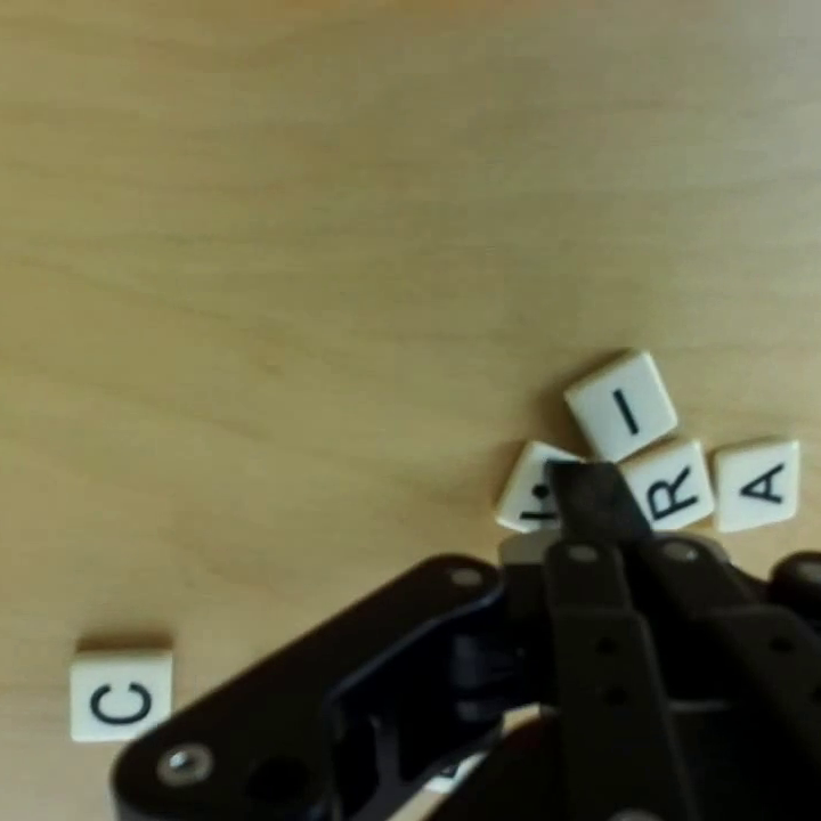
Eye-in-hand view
Operator: Looking at the picture, what's the actual width of the tile at (620, 406) (m)?
Robot: 0.019 m
Operator: Depth estimate for the tile at (620, 406), please.
A) 0.118 m B) 0.171 m
Robot: B) 0.171 m
